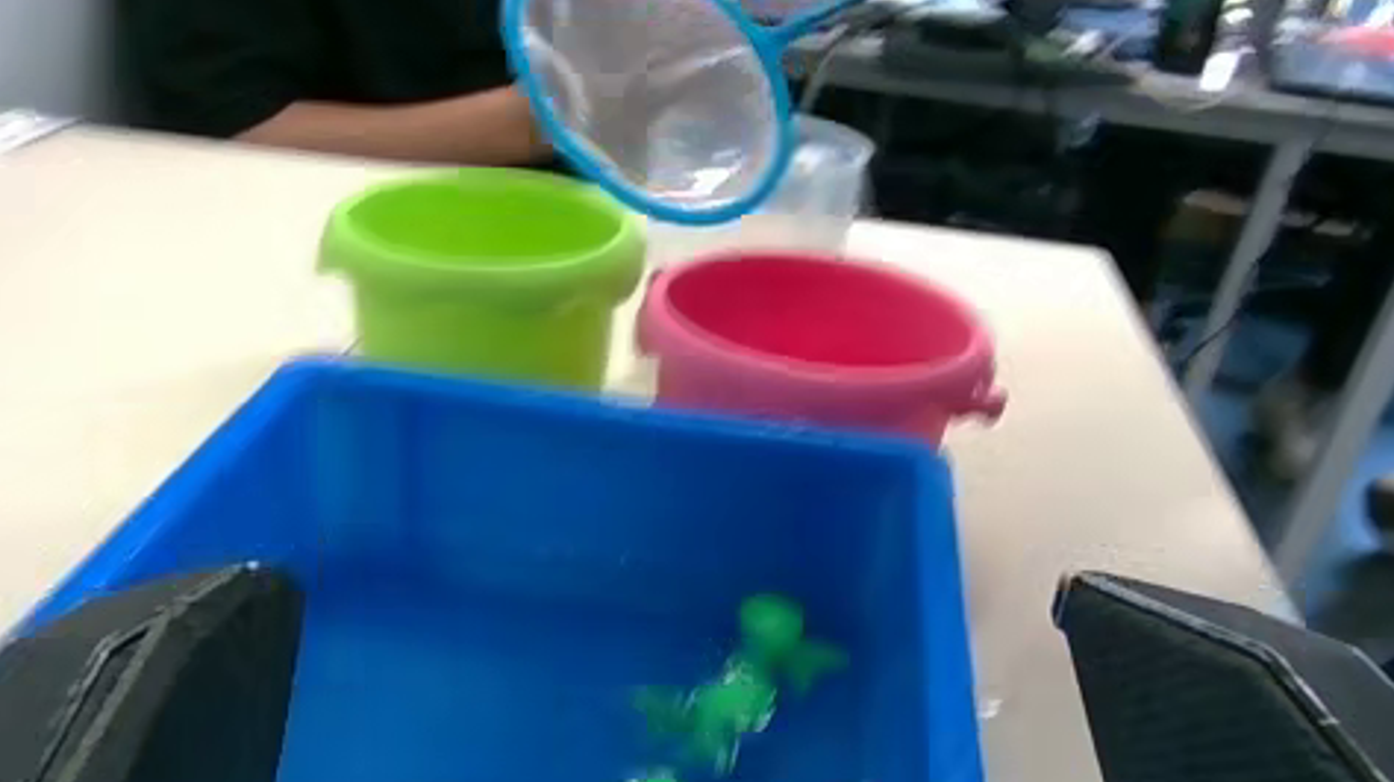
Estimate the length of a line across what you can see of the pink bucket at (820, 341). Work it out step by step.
True size ≈ 10.7 cm
Edge pixels: (643, 316), (992, 366)
Size in the image = √((992 - 643)² + (366 - 316)²) = 353 px
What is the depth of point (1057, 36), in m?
1.219
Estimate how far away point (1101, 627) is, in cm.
9.4
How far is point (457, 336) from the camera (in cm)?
38.1
